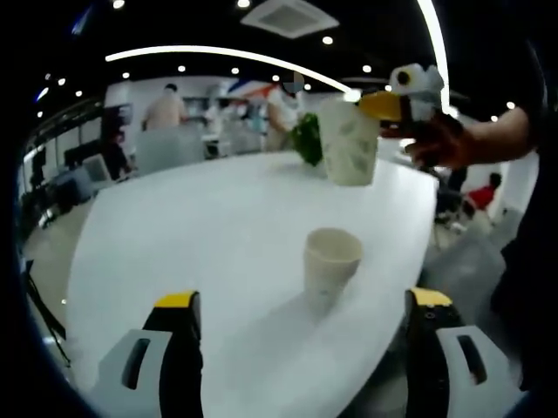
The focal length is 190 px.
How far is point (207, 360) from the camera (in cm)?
15.6
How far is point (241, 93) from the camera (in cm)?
447.8
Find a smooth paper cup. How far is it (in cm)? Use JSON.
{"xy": [330, 264], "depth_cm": 19.7}
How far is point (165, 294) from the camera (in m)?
0.23
